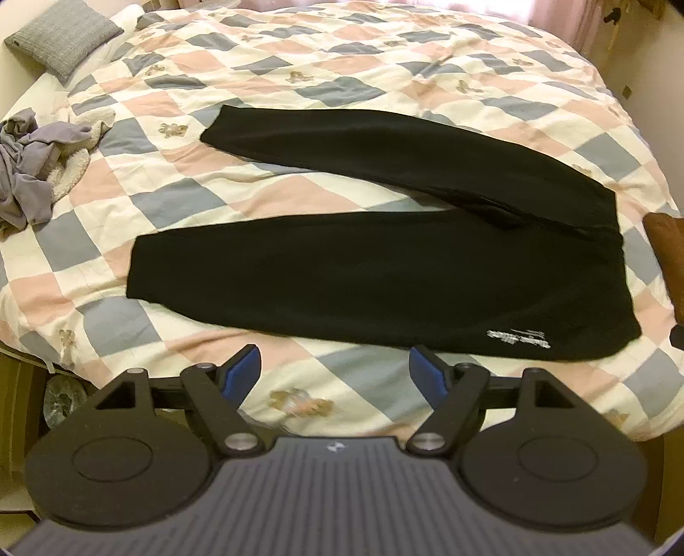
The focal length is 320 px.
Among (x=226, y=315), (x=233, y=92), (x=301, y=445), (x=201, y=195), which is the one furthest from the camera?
(x=233, y=92)

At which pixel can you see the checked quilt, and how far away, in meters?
(299, 77), 0.705 meters

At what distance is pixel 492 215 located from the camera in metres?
0.450

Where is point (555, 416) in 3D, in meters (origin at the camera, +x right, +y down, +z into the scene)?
(0.054, 0.036, 0.060)

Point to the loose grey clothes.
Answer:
[30,179]

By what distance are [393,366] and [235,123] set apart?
1.867ft

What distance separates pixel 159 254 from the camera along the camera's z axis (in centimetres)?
47.0

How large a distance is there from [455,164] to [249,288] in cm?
40.4

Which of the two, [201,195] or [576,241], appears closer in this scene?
[576,241]

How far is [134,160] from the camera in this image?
0.554 meters

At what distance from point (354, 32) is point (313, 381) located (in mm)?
1014

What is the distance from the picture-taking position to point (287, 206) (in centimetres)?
50.7

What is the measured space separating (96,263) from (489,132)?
2.709ft

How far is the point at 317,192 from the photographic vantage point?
0.515m

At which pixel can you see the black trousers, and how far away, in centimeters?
[385, 273], 43.1 centimeters

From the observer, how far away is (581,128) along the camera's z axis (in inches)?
21.29

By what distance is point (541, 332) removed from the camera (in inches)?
14.47

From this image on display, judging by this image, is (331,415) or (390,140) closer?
(331,415)

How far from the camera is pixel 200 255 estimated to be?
46.6 cm

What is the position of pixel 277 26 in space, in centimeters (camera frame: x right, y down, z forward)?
(-21.4, -87.5, 87.2)
